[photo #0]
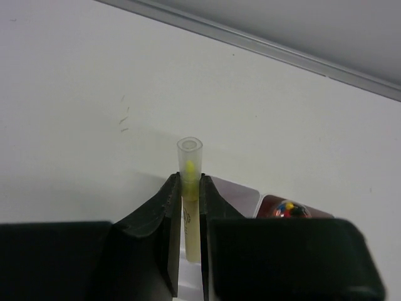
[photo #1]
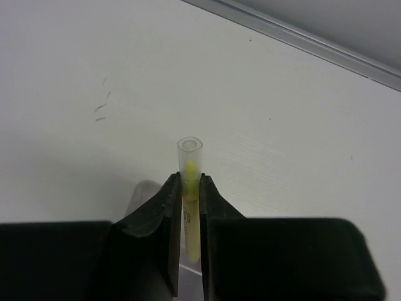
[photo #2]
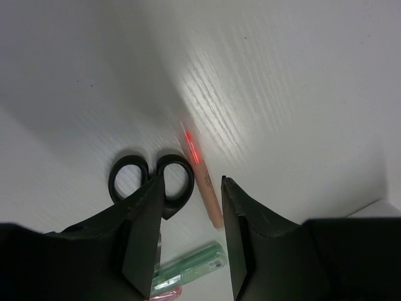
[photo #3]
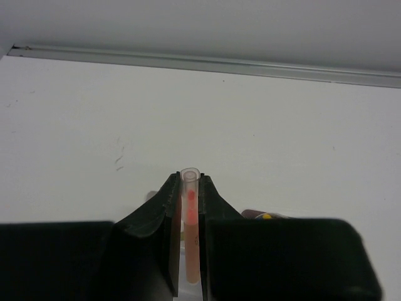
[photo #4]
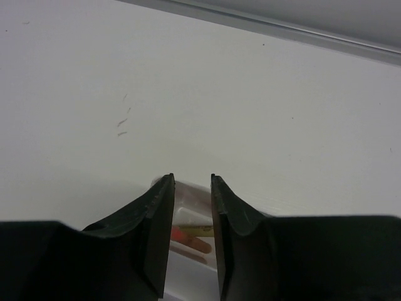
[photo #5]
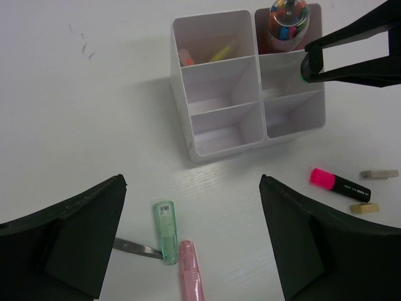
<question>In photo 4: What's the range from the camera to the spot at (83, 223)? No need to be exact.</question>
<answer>293 millimetres</answer>
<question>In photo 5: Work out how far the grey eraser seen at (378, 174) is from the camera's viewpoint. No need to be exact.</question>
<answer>405 millimetres</answer>
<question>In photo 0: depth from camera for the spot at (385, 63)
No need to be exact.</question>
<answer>534 millimetres</answer>
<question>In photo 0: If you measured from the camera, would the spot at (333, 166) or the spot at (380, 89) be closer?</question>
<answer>the spot at (333, 166)</answer>
